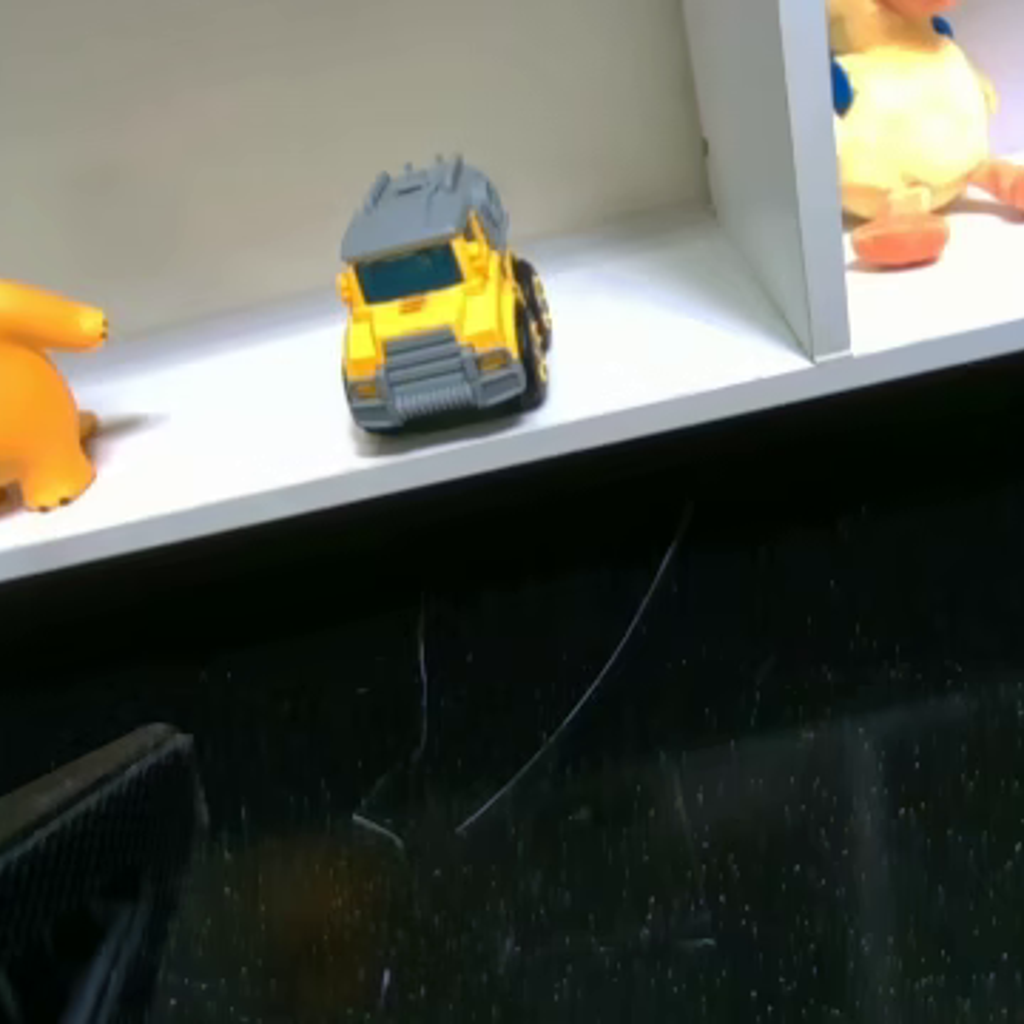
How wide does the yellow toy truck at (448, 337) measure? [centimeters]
Probably around 6.5 cm.
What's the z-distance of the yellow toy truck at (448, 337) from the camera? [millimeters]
Approximately 281 mm.
